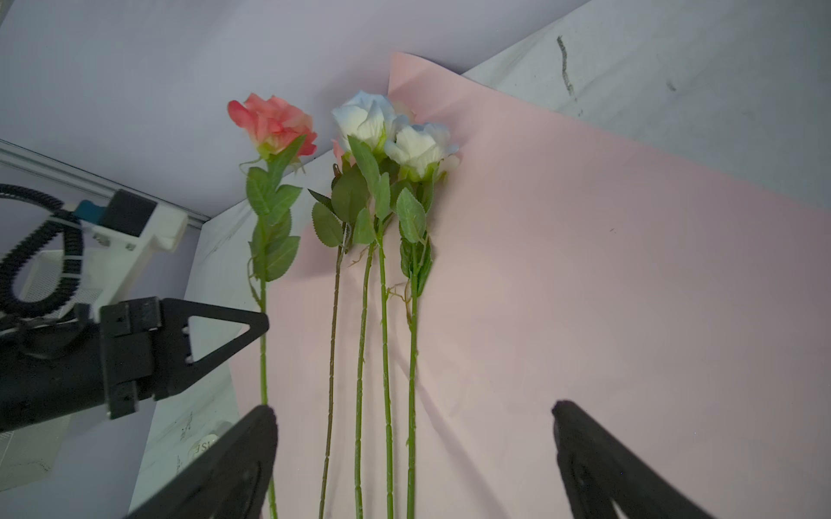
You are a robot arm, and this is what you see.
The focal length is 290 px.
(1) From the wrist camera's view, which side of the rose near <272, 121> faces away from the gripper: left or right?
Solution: left
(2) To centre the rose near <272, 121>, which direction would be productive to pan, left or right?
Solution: left
